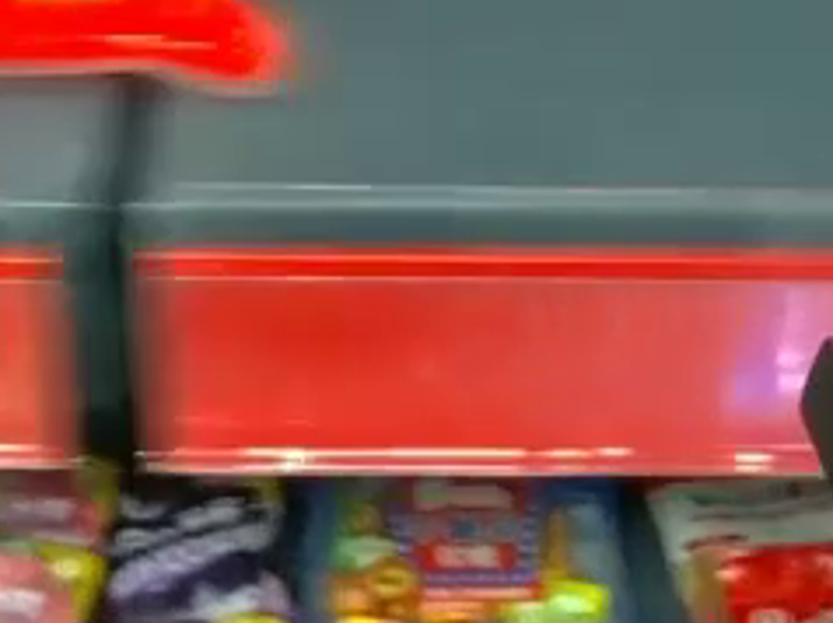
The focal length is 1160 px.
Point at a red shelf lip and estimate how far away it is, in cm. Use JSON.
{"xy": [344, 362], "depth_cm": 18.2}
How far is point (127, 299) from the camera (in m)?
0.184
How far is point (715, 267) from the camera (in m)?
0.177
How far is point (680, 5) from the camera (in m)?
0.215
